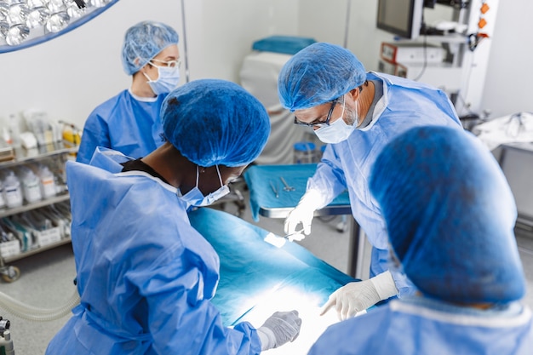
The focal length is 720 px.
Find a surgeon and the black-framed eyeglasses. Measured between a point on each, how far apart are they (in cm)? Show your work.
Surgeon: at (354, 150), depth ≈ 209.6 cm
Black-framed eyeglasses: at (318, 121), depth ≈ 204.1 cm
Gap in the image plane ≈ 13.6 cm
Depth gap = 209.6 - 204.1 = 5.5 cm
Total distance = √(gap in the image plane² + depth gap²) = √(13.6² + 5.5²) = 14.7 cm
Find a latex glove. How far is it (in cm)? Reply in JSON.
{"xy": [360, 295], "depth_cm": 190.5}
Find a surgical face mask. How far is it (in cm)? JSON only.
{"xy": [199, 196], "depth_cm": 172.6}
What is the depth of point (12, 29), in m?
1.568
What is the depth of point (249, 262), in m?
2.209
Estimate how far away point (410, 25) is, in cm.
307.0
